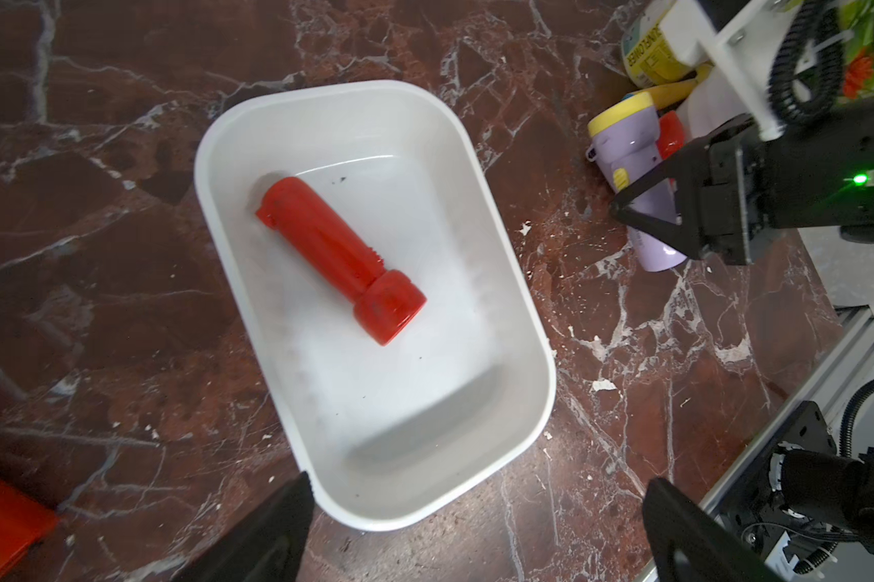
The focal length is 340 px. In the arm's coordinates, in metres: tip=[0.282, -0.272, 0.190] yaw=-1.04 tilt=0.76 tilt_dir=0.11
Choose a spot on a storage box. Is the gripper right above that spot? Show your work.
Storage box: pixel (519, 294)
Where the gripper would land: (391, 422)
Error right in the image ≈ 0.077 m
Error up in the image ≈ 0.084 m
Image right, in the arm's axes = (cos(yaw), sin(yaw)) = (cos(-1.04), sin(-1.04)) = (0.506, -0.862)
Image up, in the arm's axes = (-sin(yaw), cos(yaw)) = (0.862, 0.506)
Move = error right × image right + error up × image up = 0.077 × (0.506, -0.862) + 0.084 × (0.862, 0.506) = (0.111, -0.024) m
New position = tip + move = (0.282, -0.272) + (0.111, -0.024) = (0.393, -0.296) m
Distance to move = √(0.111² + (-0.024)²) = 0.114 m
Lined up (within 0.02 m)? 0.114 ≥ 0.02, so no
